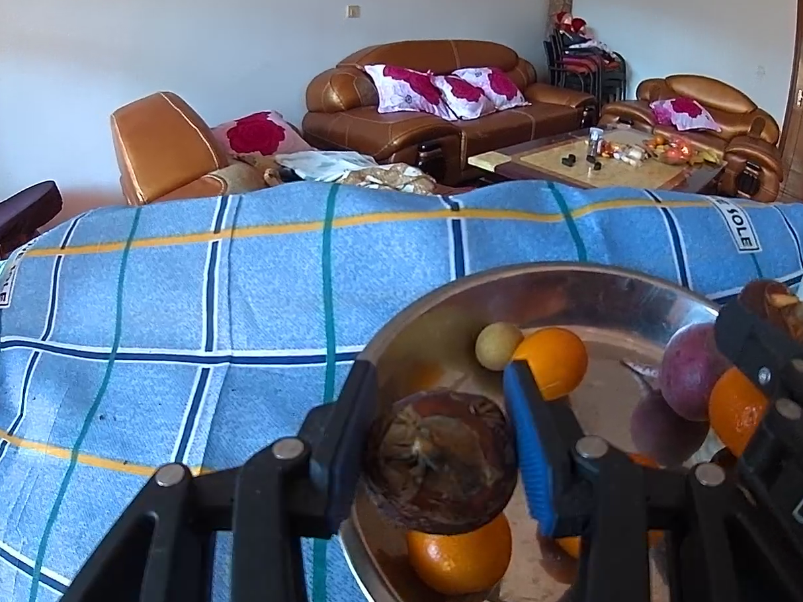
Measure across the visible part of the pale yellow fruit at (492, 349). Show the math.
Actual size ≈ 2.6 cm
Endpoints: (483, 366), (508, 323)
Size in pixels = √((508 - 483)² + (366 - 323)²) = 50 px
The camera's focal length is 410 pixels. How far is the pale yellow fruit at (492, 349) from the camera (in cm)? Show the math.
Depth = focal length · actual size / size in pixels = 410 · 2.6 / 50 = 21.3 cm
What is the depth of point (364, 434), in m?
0.096
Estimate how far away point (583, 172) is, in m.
1.421
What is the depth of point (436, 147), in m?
2.022
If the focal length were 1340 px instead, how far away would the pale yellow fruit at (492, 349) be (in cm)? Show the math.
Depth = focal length · actual size / size in pixels = 1340 · 2.6 / 50 = 69.7 cm
